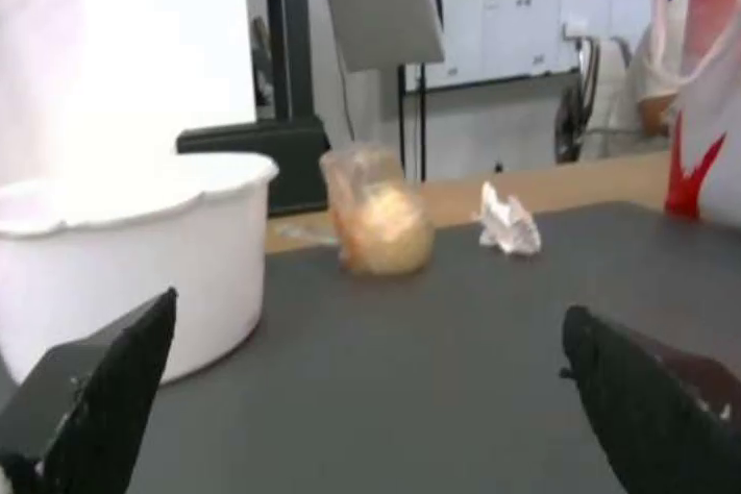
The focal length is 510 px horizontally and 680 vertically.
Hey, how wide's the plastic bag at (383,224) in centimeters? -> 8.2
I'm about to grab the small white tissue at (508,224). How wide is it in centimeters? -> 5.0
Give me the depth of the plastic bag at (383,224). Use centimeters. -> 44.4
